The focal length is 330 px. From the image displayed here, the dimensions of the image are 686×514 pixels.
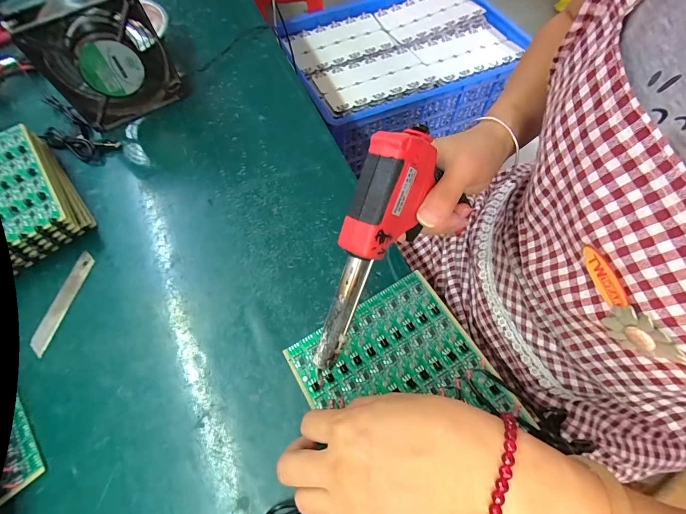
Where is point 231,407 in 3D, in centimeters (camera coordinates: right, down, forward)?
(-9.2, 12.4, 27.3)

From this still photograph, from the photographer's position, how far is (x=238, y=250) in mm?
335

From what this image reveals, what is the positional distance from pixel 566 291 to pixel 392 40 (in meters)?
1.022

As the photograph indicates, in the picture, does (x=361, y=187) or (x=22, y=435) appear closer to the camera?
(x=361, y=187)

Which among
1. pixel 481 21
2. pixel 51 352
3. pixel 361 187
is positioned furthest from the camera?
pixel 481 21

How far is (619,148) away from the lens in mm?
178

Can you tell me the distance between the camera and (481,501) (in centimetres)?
16.4

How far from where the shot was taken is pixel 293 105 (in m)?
0.412

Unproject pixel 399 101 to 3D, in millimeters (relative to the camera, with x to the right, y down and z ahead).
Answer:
(144, -396, 844)

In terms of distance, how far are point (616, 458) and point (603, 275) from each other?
24.6cm

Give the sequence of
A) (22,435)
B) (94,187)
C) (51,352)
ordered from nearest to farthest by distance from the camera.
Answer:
(22,435)
(51,352)
(94,187)

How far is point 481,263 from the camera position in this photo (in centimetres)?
35.3

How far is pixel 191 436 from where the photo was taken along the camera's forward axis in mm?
265

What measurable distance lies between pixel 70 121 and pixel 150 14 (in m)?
0.183

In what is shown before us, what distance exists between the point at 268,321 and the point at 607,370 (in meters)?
0.262

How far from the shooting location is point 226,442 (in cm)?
26.3

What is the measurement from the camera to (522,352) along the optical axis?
315 mm

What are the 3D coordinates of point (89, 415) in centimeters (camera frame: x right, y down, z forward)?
(-20.7, 13.0, 27.2)

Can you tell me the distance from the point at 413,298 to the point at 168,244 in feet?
0.816

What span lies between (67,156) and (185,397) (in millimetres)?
327

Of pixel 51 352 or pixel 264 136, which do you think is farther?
pixel 264 136

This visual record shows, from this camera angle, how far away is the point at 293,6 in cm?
160.9
